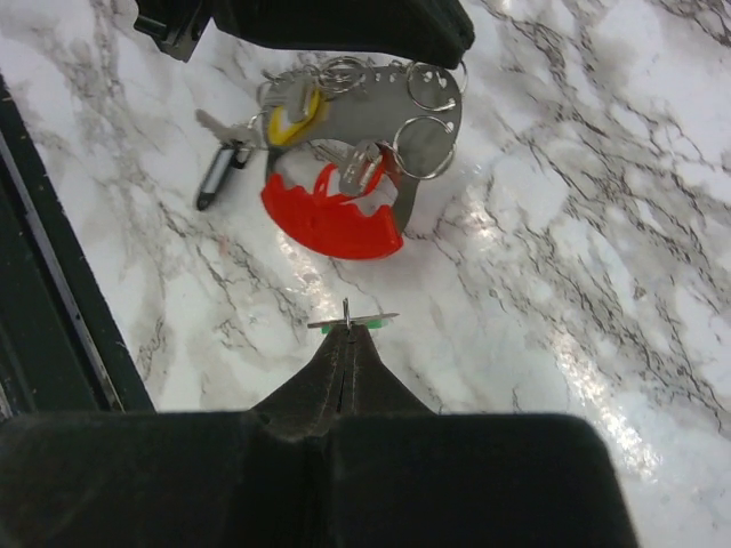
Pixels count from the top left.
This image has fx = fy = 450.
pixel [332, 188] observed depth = 209 mm
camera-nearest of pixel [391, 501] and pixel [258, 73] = Pixel [391, 501]
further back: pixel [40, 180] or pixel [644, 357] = Pixel [40, 180]
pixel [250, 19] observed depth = 152 mm
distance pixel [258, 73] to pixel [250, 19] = 131 mm
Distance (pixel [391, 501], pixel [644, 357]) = 232 mm
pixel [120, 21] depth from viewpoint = 302 mm
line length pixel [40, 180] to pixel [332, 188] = 241 mm
